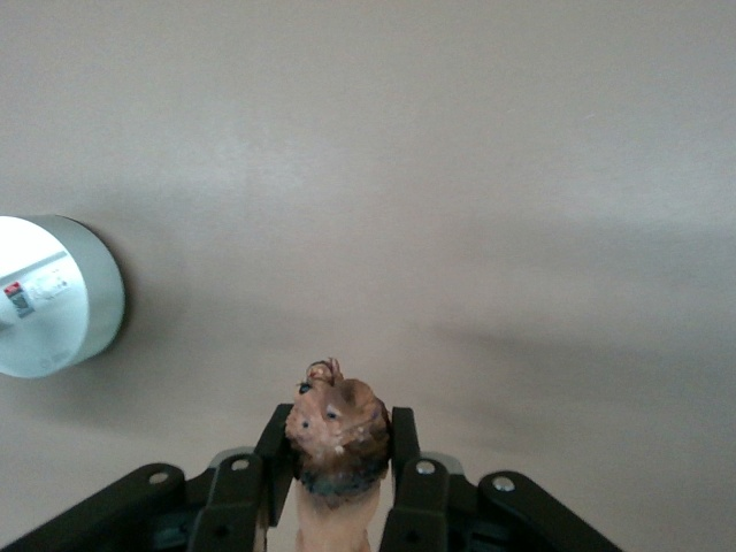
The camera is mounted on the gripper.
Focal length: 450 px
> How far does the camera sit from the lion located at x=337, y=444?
about 4.8 in
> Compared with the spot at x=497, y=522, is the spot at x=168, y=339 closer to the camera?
no
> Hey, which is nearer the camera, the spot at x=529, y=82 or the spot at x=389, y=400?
the spot at x=529, y=82
